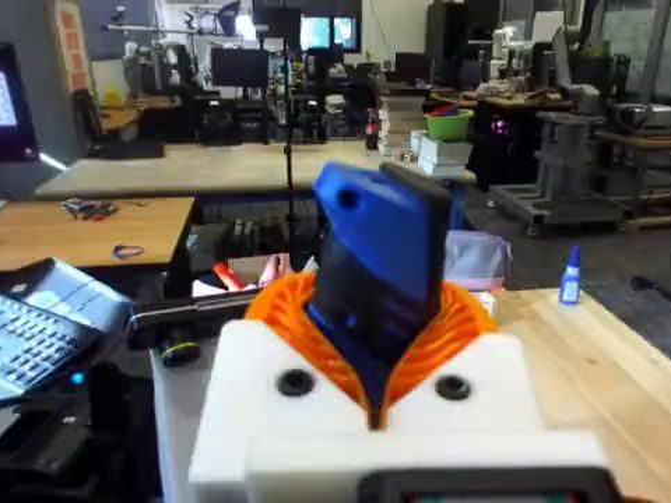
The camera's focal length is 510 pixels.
The camera sees the surface at (610, 164) at a depth of 434 centimeters.
In camera coordinates, the laptop at (14, 336) has a depth of 78 centimeters.
distance from the surface at (28, 456) to the surface at (227, 125) is roughly 318 centimeters
The vector from the laptop at (14, 336) to the surface at (650, 78) has a length of 555 centimeters.
The range from the camera to the surface at (67, 80) is 303 centimeters.
Given the surface at (276, 168) and the surface at (28, 456), the farther one from the lens is the surface at (276, 168).
The real-world distance between the surface at (67, 80) and the surface at (610, 164) is approximately 417 centimeters.
